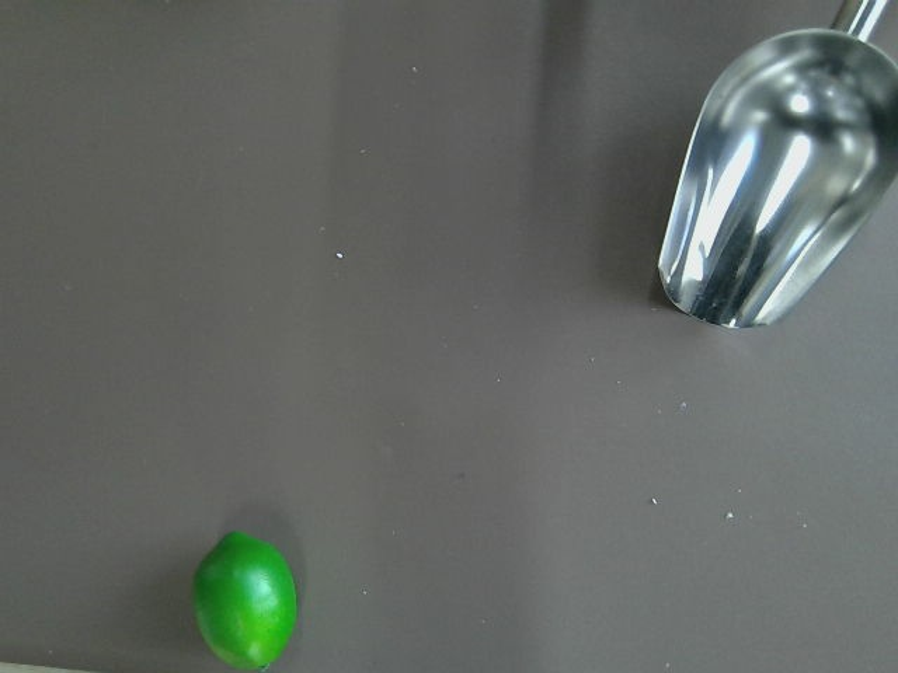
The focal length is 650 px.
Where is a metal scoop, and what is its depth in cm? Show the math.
Position in the image: (790, 164)
Edges: (744, 326), (830, 30)
Span in the image = √((830 - 744)² + (326 - 30)²) = 308 px
Real span ≈ 14.6 cm
Distance from the camera = focal length × real span / span in the image = 650 × 14.6 / 308 = 30.8 cm
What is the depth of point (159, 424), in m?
0.399
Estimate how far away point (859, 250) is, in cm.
34.5
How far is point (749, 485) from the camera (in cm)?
34.7
